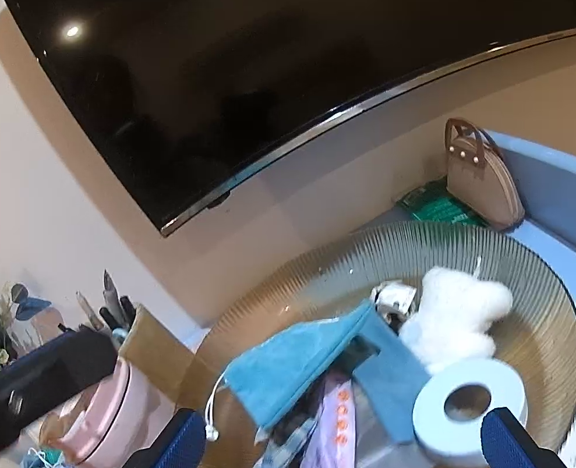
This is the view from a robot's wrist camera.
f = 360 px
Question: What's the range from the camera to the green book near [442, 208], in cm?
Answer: The green book near [442, 208] sits about 40.9 cm away.

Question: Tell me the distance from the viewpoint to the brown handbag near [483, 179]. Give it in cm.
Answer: Approximately 31.5 cm.

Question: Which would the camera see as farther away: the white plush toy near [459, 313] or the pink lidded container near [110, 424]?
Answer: The white plush toy is the more distant one.

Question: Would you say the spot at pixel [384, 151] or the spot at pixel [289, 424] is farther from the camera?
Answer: The spot at pixel [384, 151], I'd say.

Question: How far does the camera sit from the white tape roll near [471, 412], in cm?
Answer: That's 16.6 cm.

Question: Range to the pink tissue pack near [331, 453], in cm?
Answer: About 17.1 cm from the camera.

